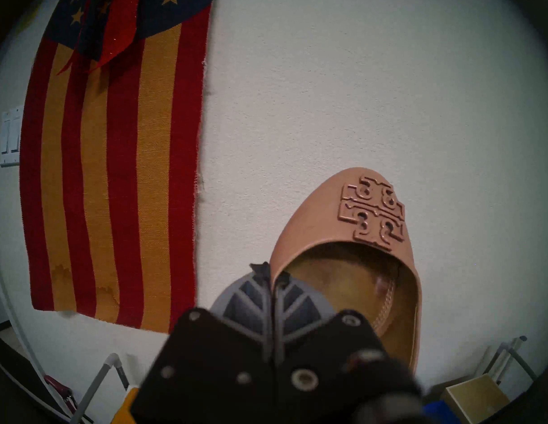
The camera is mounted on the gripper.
Compute the depth of the spot at (227, 62) in camera coordinates. Use millimeters.
Answer:
277
what is distance of the spot at (400, 127) to the camera
Use millimeters.
Answer:
297
Give me the depth of the spot at (112, 163). Use millimeters.
Answer:
297
I want to know how far the spot at (157, 333) is from the camera. Use millimeters.
Answer:
372
Would the spot at (170, 112) be more than 200 mm from the camera in this shot?
Answer:
Yes
